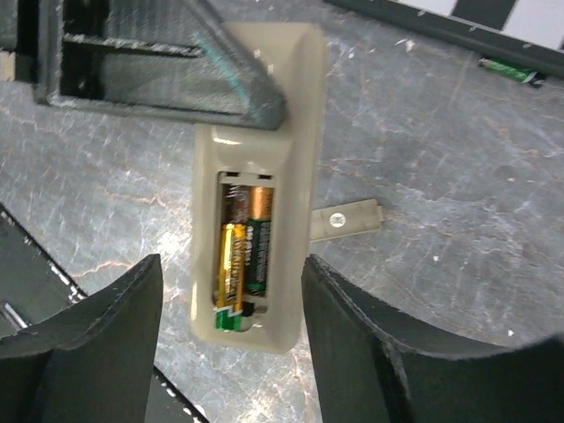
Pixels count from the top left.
From the viewpoint of this photo, point (376, 342) is 75 millimeters away.
Straight-line distance, point (61, 42) to point (180, 351): 272 millimeters.
The depth of point (80, 394) is 67 millimeters.
